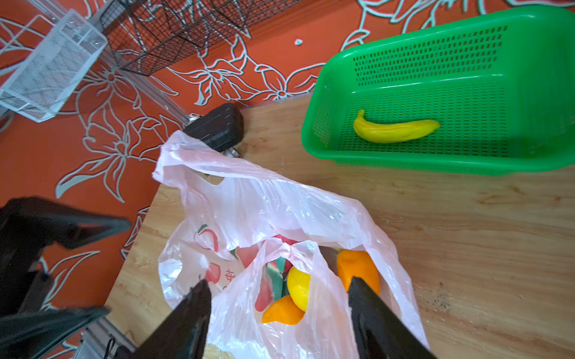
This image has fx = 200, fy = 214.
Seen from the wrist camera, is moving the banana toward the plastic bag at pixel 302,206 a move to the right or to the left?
Left.
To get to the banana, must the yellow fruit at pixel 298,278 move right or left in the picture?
Right.
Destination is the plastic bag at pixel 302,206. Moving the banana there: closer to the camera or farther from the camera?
Closer.
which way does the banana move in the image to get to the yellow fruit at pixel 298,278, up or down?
Down.
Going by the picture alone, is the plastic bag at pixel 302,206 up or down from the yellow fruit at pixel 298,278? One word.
Up.
